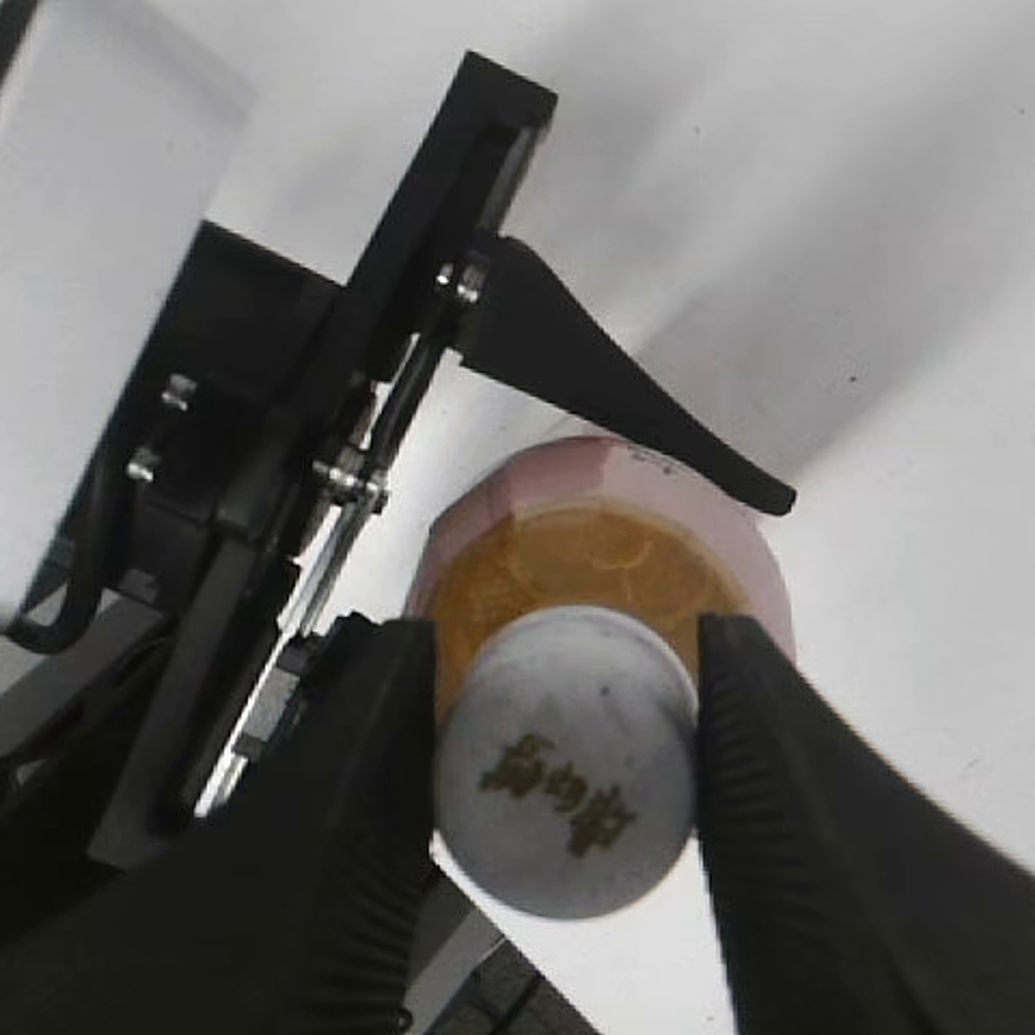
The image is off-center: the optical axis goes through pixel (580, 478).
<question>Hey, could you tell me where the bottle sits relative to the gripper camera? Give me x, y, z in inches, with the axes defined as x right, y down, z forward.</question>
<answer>(-0.1, 0.5, 5.7)</answer>
